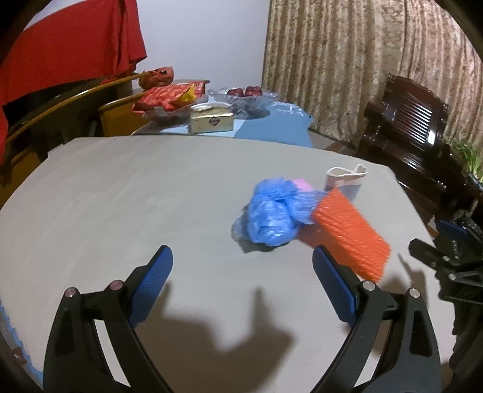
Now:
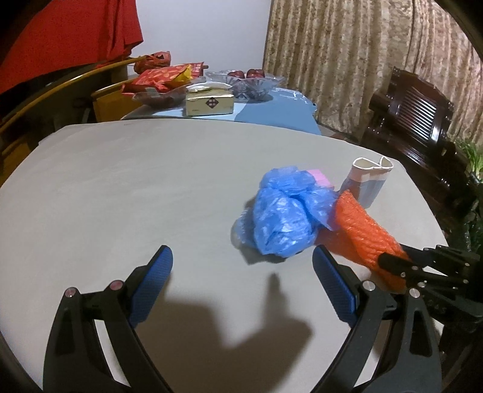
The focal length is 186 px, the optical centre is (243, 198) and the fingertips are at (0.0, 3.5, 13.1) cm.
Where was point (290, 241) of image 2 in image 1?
[275, 234]
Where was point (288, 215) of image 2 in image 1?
[273, 214]
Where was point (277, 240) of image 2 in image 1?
[265, 232]
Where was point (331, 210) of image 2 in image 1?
[309, 210]
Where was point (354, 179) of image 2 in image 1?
[330, 184]
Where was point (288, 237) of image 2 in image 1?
[274, 230]
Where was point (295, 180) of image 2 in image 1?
[281, 188]
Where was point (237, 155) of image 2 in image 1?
[236, 168]
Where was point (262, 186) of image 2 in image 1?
[255, 192]
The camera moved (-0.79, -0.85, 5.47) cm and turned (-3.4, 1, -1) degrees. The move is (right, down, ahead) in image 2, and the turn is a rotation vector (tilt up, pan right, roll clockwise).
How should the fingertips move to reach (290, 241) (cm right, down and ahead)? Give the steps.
Match in image 1: (275, 234)
Lens distortion: small
Corrected for the turn = (275, 234) rotated by (3.4, -1, 1) degrees = (271, 223)
Shift in x = 271 - 290 = -19 px
Pixels from centre = 271 - 243 = 28 px
Depth = (focal length * move right - pixels from centre * move ahead) / shift = (186 * (-0.79) - 28 * 5.47) / (-19) = (-146.94 - 153.16) / (-19) = -300.1 / (-19) = 15.8 cm
Right of the camera ~ 4.2 cm
Down from the camera ~ 3.8 cm
From the fingertips = (right, down, depth) - fingertips = (4.2, 3.8, 15.8) - (0.0, 3.5, 13.1) = (4.2, 0.3, 2.7) cm
Is that point where the fingertips would close? no
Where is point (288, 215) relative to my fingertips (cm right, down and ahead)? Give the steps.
Match in image 1: (273, 214)
Lens distortion: small
Corrected for the turn = (273, 214) rotated by (3.4, -1, 1) degrees = (269, 203)
Shift in x = 269 - 288 = -19 px
Pixels from centre = 269 - 243 = 26 px
Depth = (focal length * move right - pixels from centre * move ahead) / shift = (186 * (-0.79) - 26 * 5.47) / (-19) = (-146.94 - 142.22) / (-19) = -289.16 / (-19) = 15.2 cm
Right of the camera = (x - centre x) * depth / focal length = (288 - 243) * 15.2 / 186 = 3.7 cm
Down from the camera = (y - centre y) * depth / focal length = (215 - 198) * 15.2 / 186 = 1.4 cm
From the fingertips = (right, down, depth) - fingertips = (3.7, 1.4, 15.2) - (0.0, 3.5, 13.1) = (3.7, -2.1, 2.1) cm
Is that point where the fingertips would close? no
